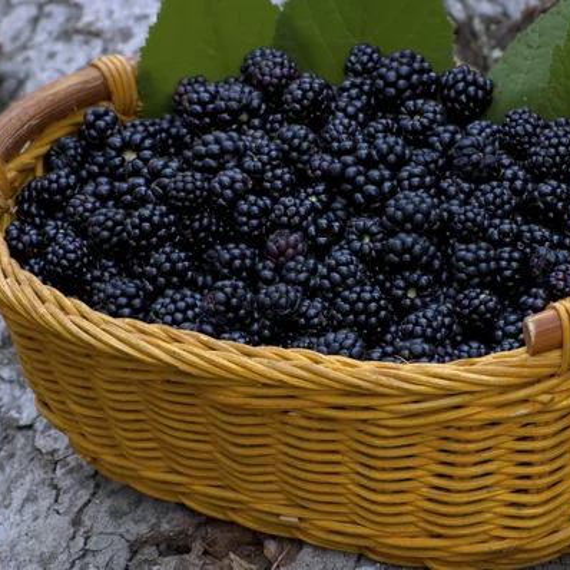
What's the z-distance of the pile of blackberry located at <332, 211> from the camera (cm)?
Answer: 52.8 cm
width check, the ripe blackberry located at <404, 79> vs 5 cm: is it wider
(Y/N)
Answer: N
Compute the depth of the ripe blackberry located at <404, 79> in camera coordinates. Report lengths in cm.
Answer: 55.7 cm
